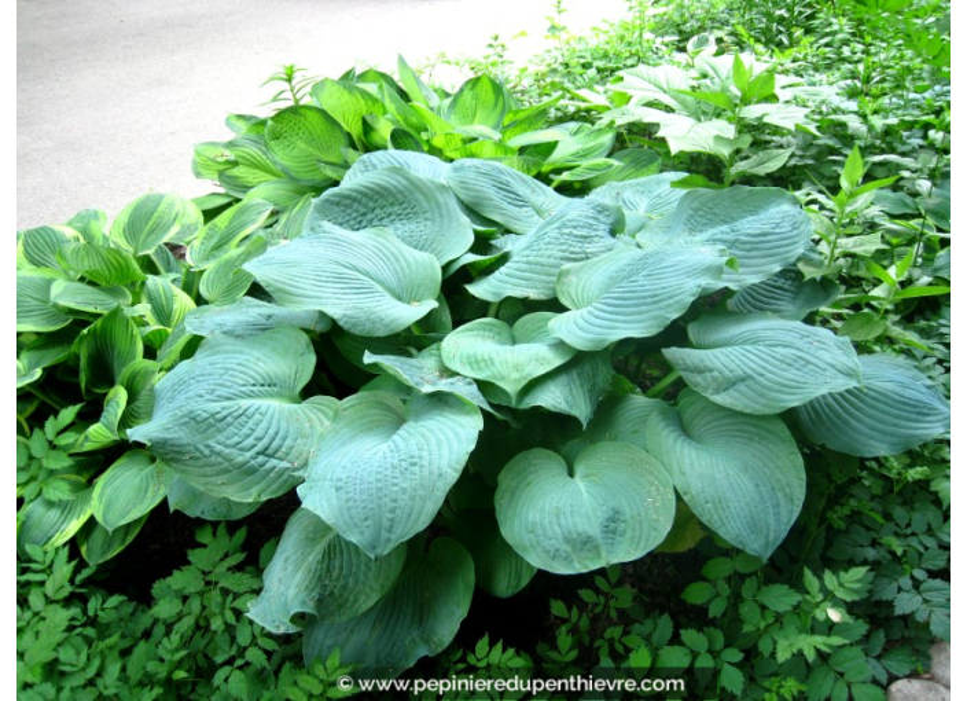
Query: Estimate the camera's range to the blue-green hosta leaf at (238, 415).
Options: 0.83 m | 1.64 m
Result: 1.64 m
Query: I want to know how far the spot at pixel (399, 264) is from the camera.
Options: 1.82 m | 1.10 m | 5.03 m | 3.03 m
Result: 1.82 m
Query: Let me know the depth of the spot at pixel (724, 472).
Options: 0.93 m | 1.58 m | 0.55 m
Result: 1.58 m
Query: Check whether the distance from the camera to the spot at pixel (794, 388) is below 3 m.
Options: No | Yes
Result: Yes
Query: So how far away from us is the spot at pixel (540, 472) in this picture?
Options: 1.62 m | 1.01 m
Result: 1.62 m
Query: Not the pixel distance, the real one: how far is the blue-green hosta leaf at (238, 415) from the spot at pixel (540, 472)?
Options: 0.91 m | 0.44 m | 1.89 m | 3.91 m
Result: 0.44 m
